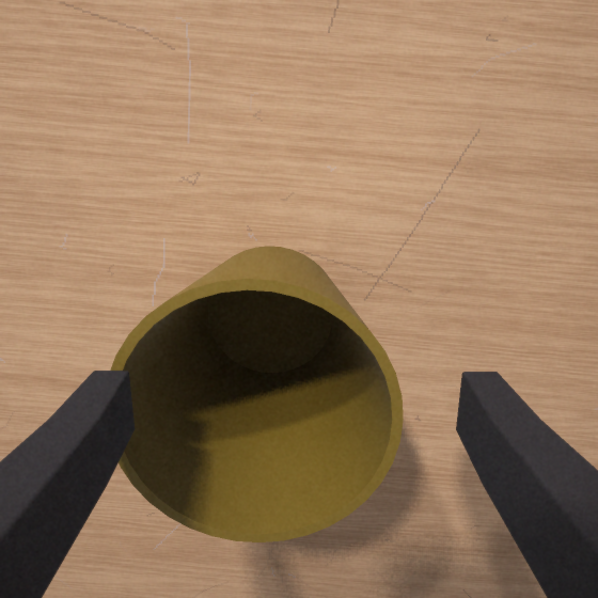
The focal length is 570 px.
The cup at pixel (258, 402) has a depth from the camera of 22 cm.
From where the picture was taken, the surface at (492, 541) is about 27 cm away.
From the viewpoint of this photo, the surface at (530, 179) is 22 cm away.
The distance from the camera to the surface at (419, 395) comes out to 25 cm.
Of the surface at (554, 404) and the surface at (229, 51), the one in front from the camera's view is the surface at (229, 51).
The vector from the cup at pixel (258, 402) to the surface at (552, 374) has a length of 13 cm.
The estimated depth of the surface at (552, 374) from the camera is 24 cm.
